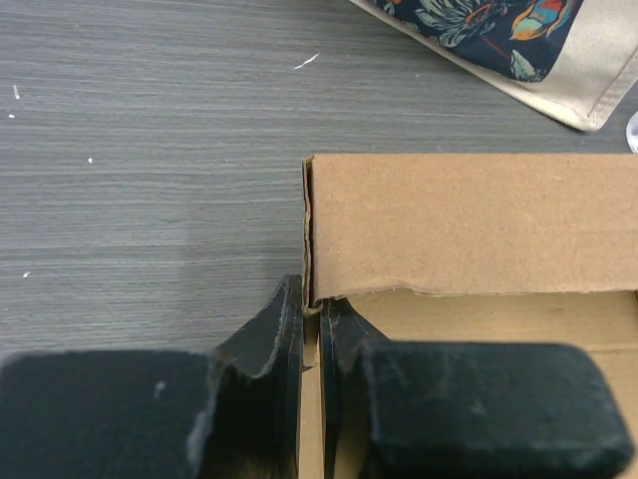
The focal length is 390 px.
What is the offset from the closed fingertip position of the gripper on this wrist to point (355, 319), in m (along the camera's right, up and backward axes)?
(0.013, -0.002, 0.048)

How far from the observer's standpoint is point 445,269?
0.105m

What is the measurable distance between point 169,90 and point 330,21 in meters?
0.134

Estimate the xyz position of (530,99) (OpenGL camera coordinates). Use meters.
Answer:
(0.160, 0.108, -0.295)

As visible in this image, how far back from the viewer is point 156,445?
29 millimetres

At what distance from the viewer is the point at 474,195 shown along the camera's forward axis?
115mm

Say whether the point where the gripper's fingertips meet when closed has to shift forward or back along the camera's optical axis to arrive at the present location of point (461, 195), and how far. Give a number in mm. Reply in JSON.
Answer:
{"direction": "back", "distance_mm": 34}

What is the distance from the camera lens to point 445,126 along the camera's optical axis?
278mm

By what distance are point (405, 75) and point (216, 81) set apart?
0.137 meters

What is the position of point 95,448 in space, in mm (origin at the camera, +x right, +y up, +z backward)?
(-17, -15, -29)

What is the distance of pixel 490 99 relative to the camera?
29.5 cm

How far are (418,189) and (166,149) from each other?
0.178 meters

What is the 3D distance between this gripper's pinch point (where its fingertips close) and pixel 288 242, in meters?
0.082

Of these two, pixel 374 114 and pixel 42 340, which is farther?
pixel 374 114

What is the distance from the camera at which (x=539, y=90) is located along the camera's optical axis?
290 millimetres

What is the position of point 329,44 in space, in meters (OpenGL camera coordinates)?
(0.007, 0.146, -0.289)

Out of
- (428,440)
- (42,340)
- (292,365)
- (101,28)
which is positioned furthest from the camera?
(101,28)

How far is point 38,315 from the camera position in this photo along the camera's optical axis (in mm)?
194

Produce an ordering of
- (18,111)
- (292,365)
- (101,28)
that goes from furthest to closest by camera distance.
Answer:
(101,28)
(18,111)
(292,365)

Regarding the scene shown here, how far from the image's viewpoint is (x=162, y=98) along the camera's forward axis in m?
0.250

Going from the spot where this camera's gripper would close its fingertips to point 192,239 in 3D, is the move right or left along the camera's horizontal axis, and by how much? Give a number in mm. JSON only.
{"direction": "left", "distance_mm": 68}

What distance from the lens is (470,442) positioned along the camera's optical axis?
29mm

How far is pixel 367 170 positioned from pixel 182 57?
0.683ft

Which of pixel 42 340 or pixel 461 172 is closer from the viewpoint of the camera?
pixel 461 172

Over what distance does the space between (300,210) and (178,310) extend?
89 millimetres

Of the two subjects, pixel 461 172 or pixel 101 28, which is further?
pixel 101 28
